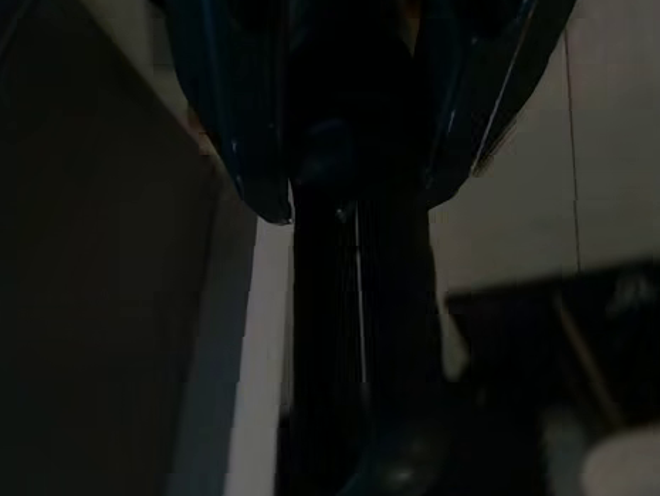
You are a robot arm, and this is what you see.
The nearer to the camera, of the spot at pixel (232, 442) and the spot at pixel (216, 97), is the spot at pixel (216, 97).
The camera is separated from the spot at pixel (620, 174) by 1.020 metres.
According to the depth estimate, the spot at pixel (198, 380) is 0.819 metres from the camera.
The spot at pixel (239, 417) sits 0.793 metres from the camera.
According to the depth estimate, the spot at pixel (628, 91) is 0.891 metres from the camera.
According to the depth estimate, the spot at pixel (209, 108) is 0.073 metres from the camera.
